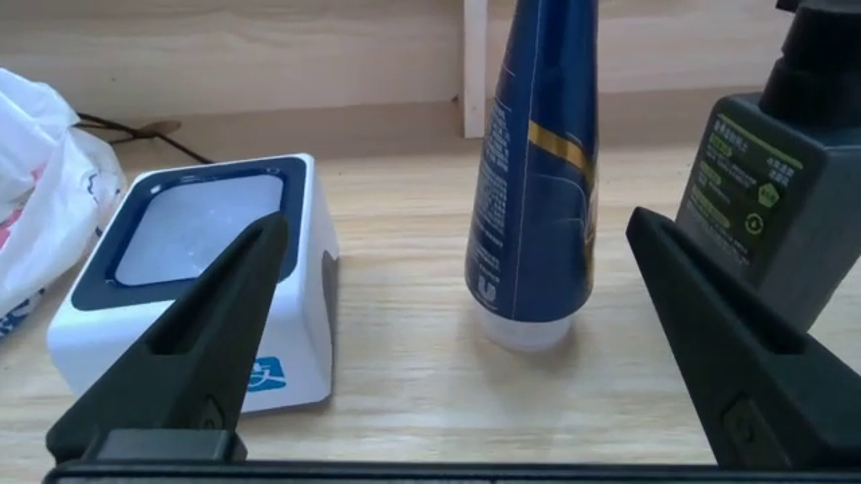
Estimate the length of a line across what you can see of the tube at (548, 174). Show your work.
Real size ≈ 4.0 cm
Opposite edges: (479, 170), (596, 177)
Apparent size = sqrt((596 - 479)^2 + (177 - 170)^2) = 117 px
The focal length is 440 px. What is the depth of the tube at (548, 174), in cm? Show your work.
Depth = focal length * real size / apparent size = 440 * 4.0 / 117 = 15.0 cm
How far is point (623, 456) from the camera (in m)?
0.169
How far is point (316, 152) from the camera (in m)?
0.403
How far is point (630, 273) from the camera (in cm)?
24.5
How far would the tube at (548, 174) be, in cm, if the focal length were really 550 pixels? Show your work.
Depth = focal length * real size / apparent size = 550 * 4.0 / 117 = 18.8 cm
